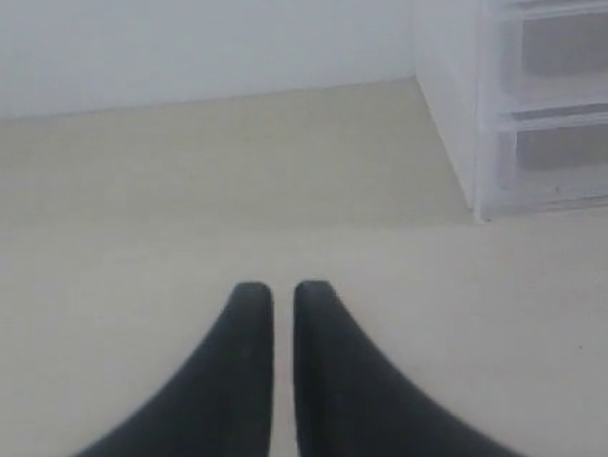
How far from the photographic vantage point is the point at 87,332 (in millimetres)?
435

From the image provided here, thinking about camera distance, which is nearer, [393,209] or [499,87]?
[499,87]

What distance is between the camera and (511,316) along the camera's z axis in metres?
0.412

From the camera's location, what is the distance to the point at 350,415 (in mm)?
75

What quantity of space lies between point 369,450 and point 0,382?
1.285ft

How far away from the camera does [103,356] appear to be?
41.7 cm

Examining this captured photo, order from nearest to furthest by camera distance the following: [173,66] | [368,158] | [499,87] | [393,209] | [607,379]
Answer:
[607,379]
[499,87]
[393,209]
[368,158]
[173,66]

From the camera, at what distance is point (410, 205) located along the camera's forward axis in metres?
0.511

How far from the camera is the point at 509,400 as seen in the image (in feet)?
1.195

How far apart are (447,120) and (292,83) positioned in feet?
0.653

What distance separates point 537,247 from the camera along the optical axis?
0.458 m

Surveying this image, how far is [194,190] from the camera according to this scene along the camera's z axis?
1.828ft

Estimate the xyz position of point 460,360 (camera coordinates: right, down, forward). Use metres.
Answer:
(0.084, 0.070, 0.388)

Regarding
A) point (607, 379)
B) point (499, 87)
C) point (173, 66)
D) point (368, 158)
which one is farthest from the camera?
point (173, 66)

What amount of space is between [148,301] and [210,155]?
0.608ft

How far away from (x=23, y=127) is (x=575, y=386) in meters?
0.553

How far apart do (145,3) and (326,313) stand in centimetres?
59.3

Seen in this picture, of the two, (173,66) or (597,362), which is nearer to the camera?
(597,362)

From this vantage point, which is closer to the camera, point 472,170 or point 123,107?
point 472,170

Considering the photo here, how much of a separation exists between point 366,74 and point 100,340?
1.245ft

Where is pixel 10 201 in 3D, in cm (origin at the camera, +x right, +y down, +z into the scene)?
(-24.1, -2.2, 57.3)

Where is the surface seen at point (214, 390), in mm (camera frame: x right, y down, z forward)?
(-10, 18, 81)

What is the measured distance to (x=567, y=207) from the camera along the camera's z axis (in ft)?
1.591
